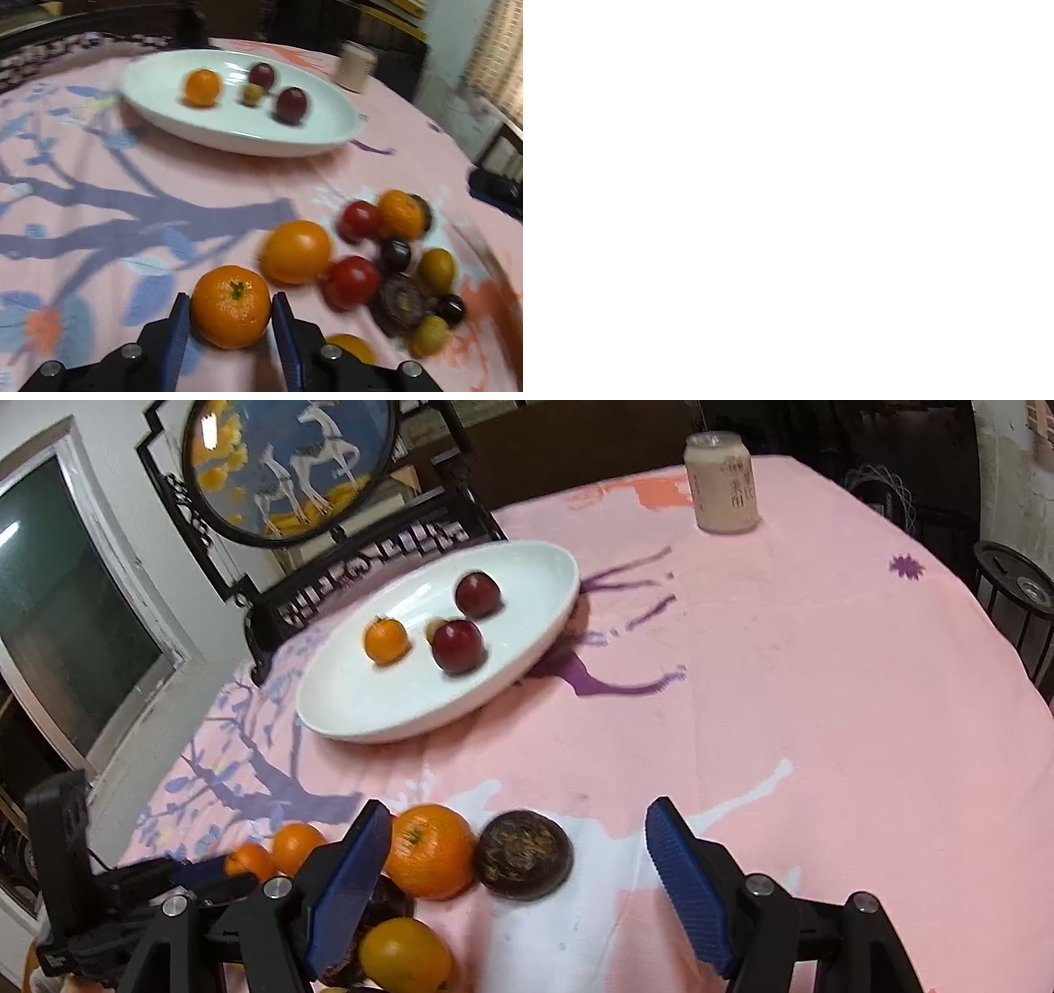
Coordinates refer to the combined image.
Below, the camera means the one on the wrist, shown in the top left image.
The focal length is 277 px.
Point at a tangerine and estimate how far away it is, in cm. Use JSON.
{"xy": [231, 313], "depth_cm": 11.0}
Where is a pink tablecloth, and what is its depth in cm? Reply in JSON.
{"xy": [59, 196], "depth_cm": 16.6}
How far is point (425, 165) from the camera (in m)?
0.294
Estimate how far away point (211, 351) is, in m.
0.123
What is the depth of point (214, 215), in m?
0.178
